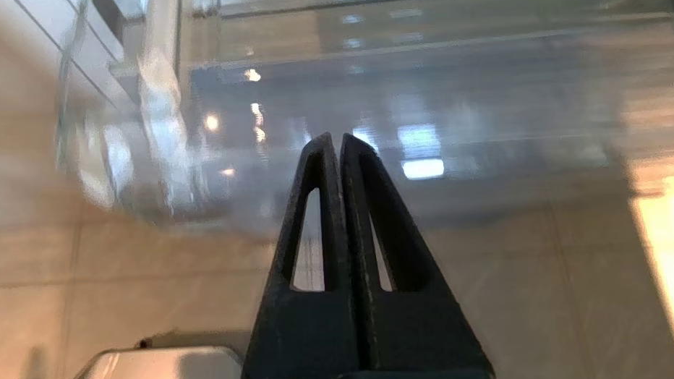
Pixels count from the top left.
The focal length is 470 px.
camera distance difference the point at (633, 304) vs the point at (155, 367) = 26.2 centimeters
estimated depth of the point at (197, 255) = 116.2 centimeters
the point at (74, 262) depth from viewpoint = 115.7 centimeters
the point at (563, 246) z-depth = 115.8 centimeters
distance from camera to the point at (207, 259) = 115.8 centimeters
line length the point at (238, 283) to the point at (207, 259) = 10.1 centimeters
